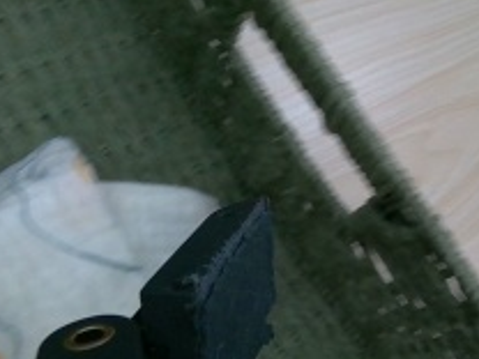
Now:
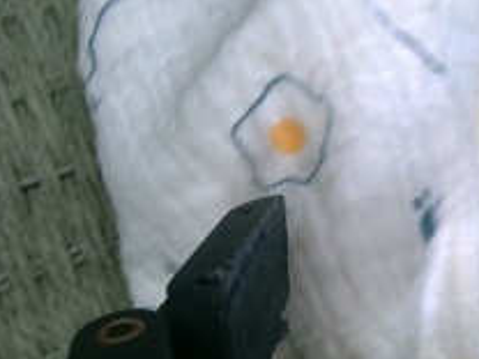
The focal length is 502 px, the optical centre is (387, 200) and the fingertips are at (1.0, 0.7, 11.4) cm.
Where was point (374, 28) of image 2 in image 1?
[56, 258]
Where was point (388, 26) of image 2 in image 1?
[71, 252]
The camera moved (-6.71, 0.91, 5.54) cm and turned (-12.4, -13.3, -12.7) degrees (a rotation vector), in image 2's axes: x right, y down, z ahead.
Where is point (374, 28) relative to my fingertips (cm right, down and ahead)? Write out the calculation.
Same point in image 1: (56, 258)
Lens distortion: small
Without the rotation = (56, 258) rotated by (12.4, 13.3, 12.7) degrees = (207, 94)
Parallax in x = 207 − 374 = -167 px
Pixels from centre = 207 − 387 = -180 px
Depth = (focal length × move right − pixels from centre × move ahead) / parallax = (502 × (-6.71) − (-180) × 5.54) / (-167) = (-3368.42 − (-997.2)) / (-167) = -2371.22 / (-167) = 14.2 cm
Right of the camera = (x − centre x) × depth / focal length = (374 − 387) × 14.2 / 502 = -0.4 cm
Down from the camera = (y − centre y) × depth / focal length = (28 − 200) × 14.2 / 502 = -4.9 cm
Offset = (right, down, depth) − fingertips = (-0.4, -4.9, 14.2) − (1.0, 0.7, 11.4) = (-1.4, -5.6, 2.8) cm
Would the fingertips close on that exact spot? no
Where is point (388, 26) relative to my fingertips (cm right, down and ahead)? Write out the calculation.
Same point in image 1: (71, 252)
Lens distortion: small
Without the rotation = (71, 252) rotated by (12.4, 13.3, 12.7) degrees = (220, 91)
Parallax in x = 220 − 388 = -168 px
Pixels from centre = 220 − 387 = -167 px
Depth = (focal length × move right − pixels from centre × move ahead) / parallax = (502 × (-6.71) − (-167) × 5.54) / (-168) = (-3368.42 − (-925.18)) / (-168) = -2443.24 / (-168) = 14.5 cm
Right of the camera = (x − centre x) × depth / focal length = (388 − 387) × 14.5 / 502 = 0.0 cm
Down from the camera = (y − centre y) × depth / focal length = (26 − 200) × 14.5 / 502 = -5.0 cm
Offset = (right, down, depth) − fingertips = (0.0, -5.0, 14.5) − (1.0, 0.7, 11.4) = (-1.0, -5.7, 3.1) cm
Would the fingertips close on that exact spot? no
